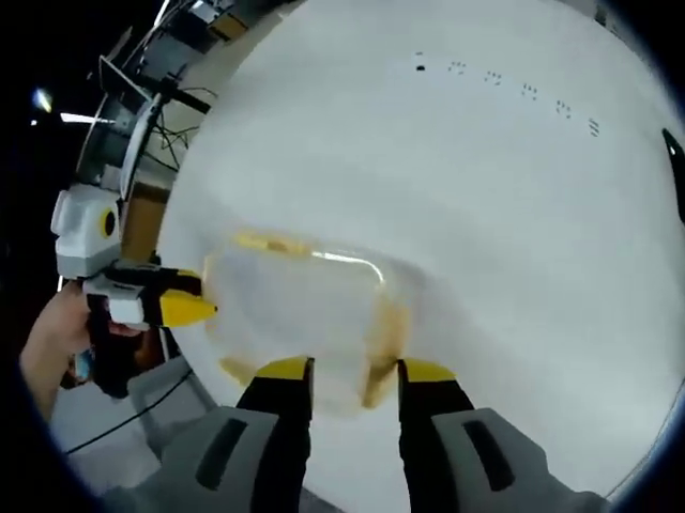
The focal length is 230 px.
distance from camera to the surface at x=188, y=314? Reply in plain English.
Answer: Around 14.2 cm.
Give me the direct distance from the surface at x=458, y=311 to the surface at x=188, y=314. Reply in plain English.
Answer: It comes to 21.2 cm.
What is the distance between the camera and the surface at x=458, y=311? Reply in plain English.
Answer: 15.9 cm, roughly.
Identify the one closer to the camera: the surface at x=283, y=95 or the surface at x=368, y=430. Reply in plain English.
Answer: Should be the surface at x=368, y=430.
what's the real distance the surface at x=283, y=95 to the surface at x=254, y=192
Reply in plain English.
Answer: Around 16.2 cm.
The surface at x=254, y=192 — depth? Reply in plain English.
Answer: 26.1 cm.
